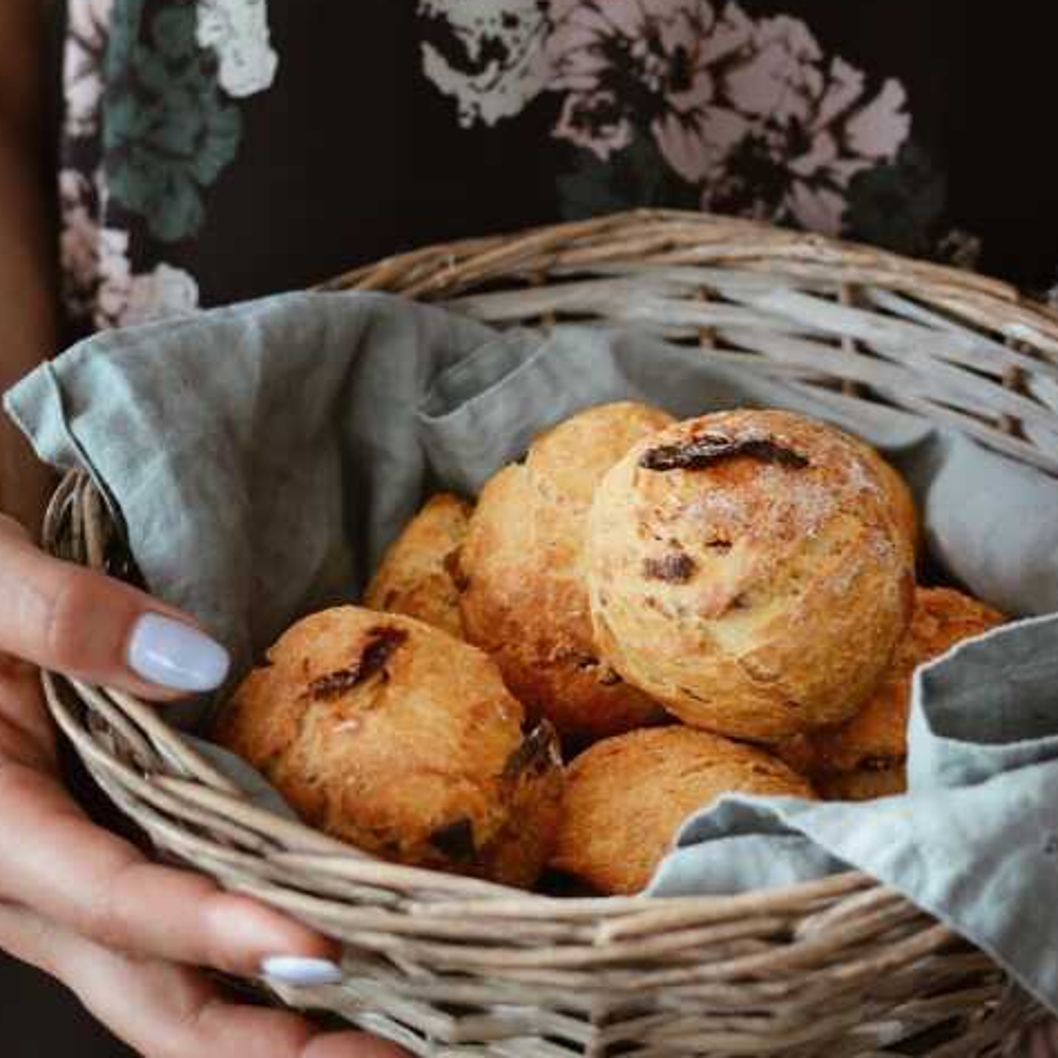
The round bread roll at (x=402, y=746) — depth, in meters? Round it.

0.50

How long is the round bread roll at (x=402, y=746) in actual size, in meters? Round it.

0.07

